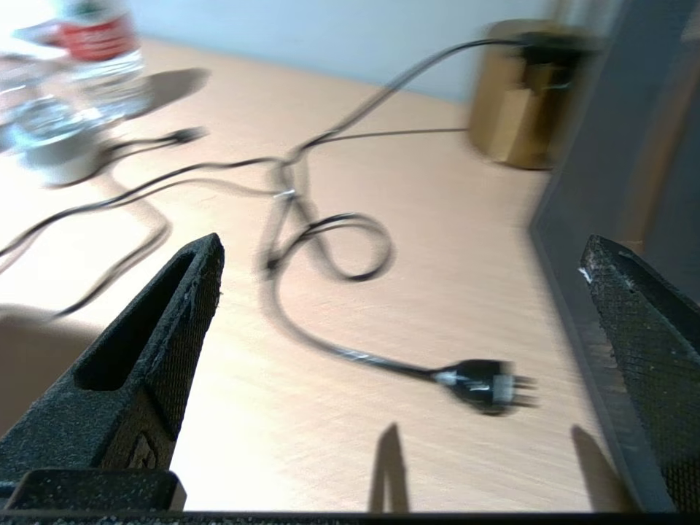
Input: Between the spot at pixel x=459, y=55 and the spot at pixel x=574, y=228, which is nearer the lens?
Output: The spot at pixel x=574, y=228
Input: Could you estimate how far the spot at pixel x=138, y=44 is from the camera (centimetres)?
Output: 63.6 centimeters
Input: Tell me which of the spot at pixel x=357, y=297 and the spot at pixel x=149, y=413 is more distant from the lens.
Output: The spot at pixel x=357, y=297
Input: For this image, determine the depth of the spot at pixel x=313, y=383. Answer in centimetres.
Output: 30.1 centimeters
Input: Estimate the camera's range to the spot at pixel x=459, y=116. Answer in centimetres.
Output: 55.1 centimeters
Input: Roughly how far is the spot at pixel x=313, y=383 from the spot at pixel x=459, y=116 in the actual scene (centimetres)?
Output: 38.5 centimeters
